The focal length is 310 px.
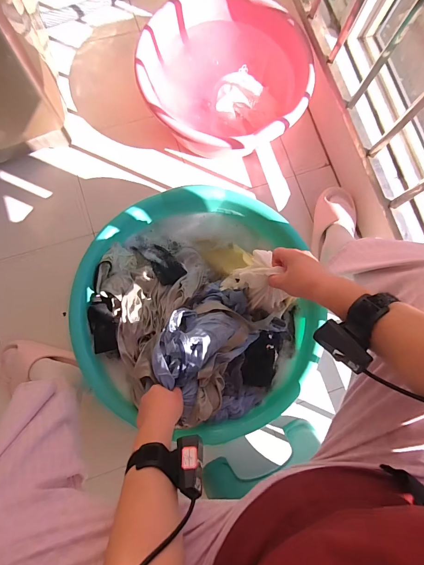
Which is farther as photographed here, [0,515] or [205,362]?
[205,362]

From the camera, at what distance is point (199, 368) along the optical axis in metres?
0.575

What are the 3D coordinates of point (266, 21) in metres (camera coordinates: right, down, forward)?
(0.141, -0.681, 0.831)

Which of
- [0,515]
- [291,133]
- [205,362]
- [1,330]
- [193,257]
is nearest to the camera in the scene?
[0,515]

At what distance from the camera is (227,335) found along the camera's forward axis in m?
0.598

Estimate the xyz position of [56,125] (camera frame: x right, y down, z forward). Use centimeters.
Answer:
(-39.3, -39.6, 79.9)

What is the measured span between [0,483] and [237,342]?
412mm

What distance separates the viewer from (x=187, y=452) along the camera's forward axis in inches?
16.20

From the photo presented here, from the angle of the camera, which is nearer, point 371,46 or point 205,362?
point 205,362

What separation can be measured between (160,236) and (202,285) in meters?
0.156

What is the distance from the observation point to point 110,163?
90.5cm

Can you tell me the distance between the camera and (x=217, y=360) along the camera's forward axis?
0.600 m

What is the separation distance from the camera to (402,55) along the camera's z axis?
1.025 metres

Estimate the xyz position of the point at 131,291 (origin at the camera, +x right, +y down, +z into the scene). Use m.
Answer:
(-0.167, 0.019, 0.655)

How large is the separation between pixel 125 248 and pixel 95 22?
2.553 ft

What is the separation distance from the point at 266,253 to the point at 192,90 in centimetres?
58.5

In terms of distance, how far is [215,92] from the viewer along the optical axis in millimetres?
845

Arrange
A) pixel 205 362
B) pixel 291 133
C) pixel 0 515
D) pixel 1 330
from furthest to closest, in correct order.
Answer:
pixel 291 133
pixel 1 330
pixel 205 362
pixel 0 515

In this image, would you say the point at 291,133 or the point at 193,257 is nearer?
the point at 193,257

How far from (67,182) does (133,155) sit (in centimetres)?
20.3

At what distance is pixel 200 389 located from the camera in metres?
0.578

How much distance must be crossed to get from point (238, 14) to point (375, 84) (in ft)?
1.331

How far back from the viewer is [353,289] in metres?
0.406
